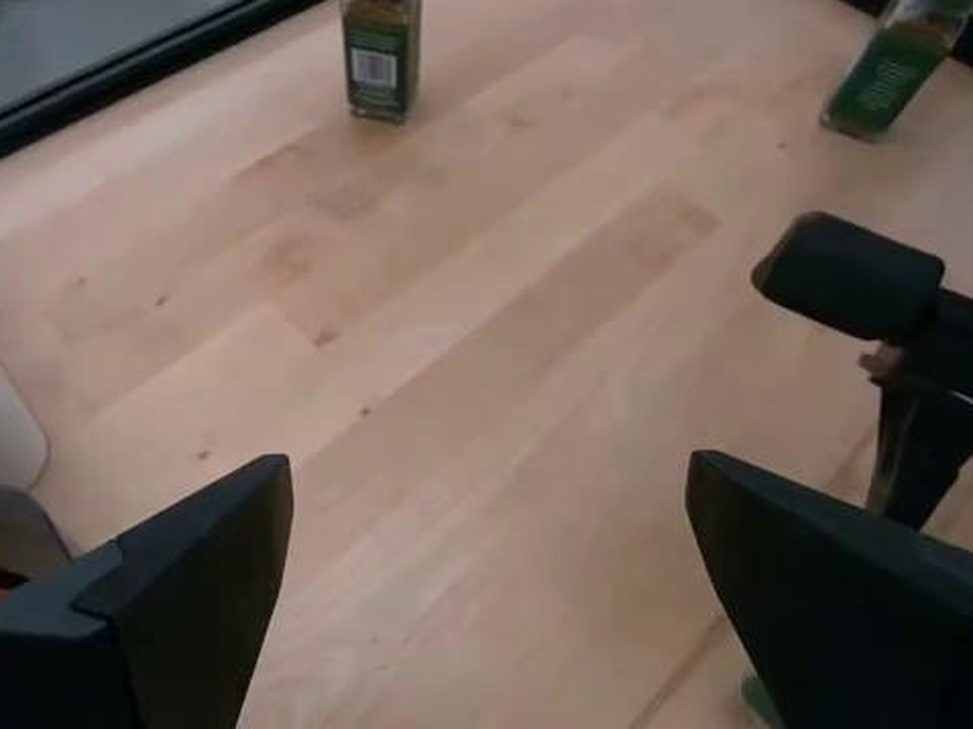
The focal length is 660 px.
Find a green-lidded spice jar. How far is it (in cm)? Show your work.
Position in the image: (381, 70)
Endpoints: (347, 59), (418, 59)
Apparent span = 418 - 347 = 71 px
True span ≈ 4.6 cm
Distance from the camera = focal length · true span / apparent span = 660 · 4.6 / 71 = 42.8 cm
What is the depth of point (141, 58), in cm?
45.5
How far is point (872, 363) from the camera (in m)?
0.200
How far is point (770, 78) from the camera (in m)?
0.496
